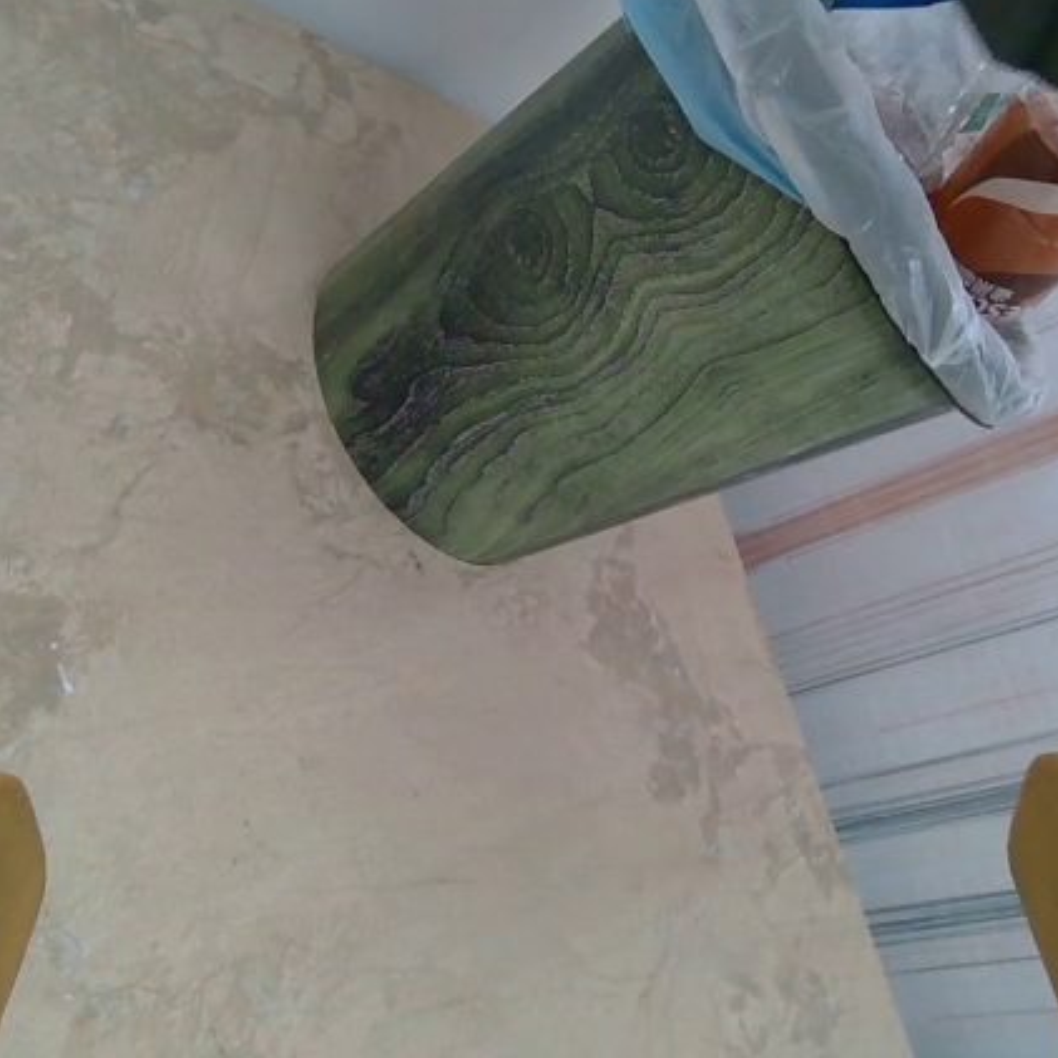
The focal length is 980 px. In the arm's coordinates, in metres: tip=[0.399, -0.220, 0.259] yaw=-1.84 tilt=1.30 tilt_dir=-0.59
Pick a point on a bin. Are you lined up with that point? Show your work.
Bin: at (594, 343)
Spot straight below the gripper: left of the picture
Error right in the picture ≈ 0.145 m
Error up in the picture ≈ 0.239 m
Picture right, in the arm's axes = (cos(yaw), sin(yaw)) = (cos(-1.84), sin(-1.84)) = (-0.266, -0.964)
Picture up, in the arm's axes = (-sin(yaw), cos(yaw)) = (0.964, -0.266)
Move = error right × picture right + error up × picture up = 0.145 × (-0.266, -0.964) + 0.239 × (0.964, -0.266) = (0.192, -0.203) m
Goal = tip + move = (0.399, -0.220) + (0.192, -0.203) = (0.591, -0.423) m
Distance to move = √(0.192² + (-0.203)²) = 0.279 m
Lined up (within 0.02 m)? 0.279 ≥ 0.02, so no
